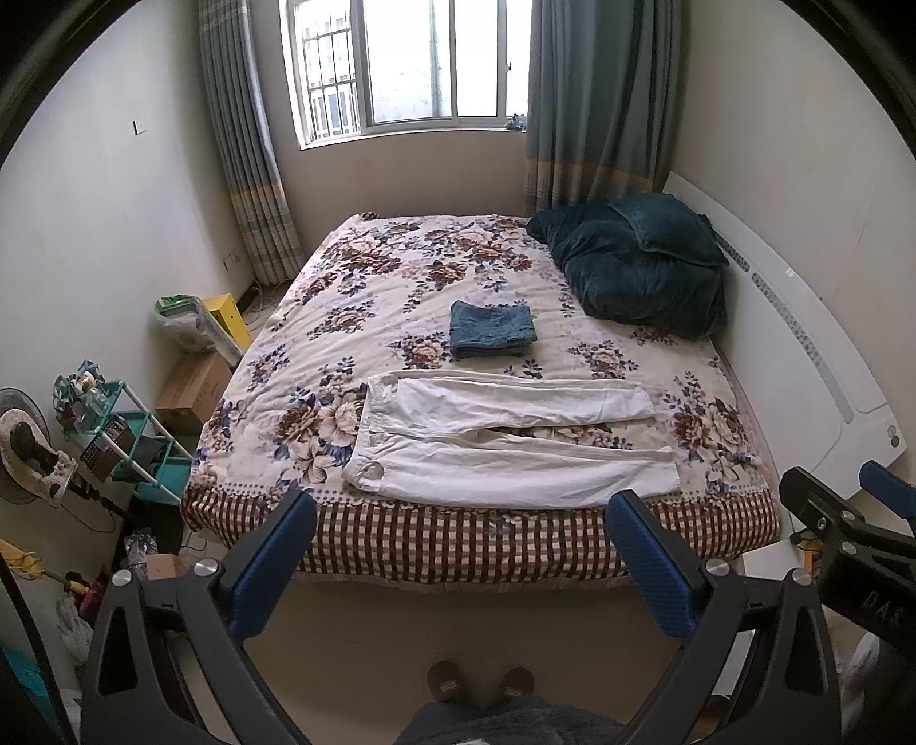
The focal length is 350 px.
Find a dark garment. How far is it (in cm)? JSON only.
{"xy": [478, 332], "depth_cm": 109.7}
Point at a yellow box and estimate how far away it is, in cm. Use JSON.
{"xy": [224, 309], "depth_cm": 158.2}
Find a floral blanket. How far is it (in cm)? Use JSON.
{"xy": [367, 306], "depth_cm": 126.8}
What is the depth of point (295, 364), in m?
1.084
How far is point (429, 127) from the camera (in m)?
1.634
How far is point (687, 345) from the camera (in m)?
1.112
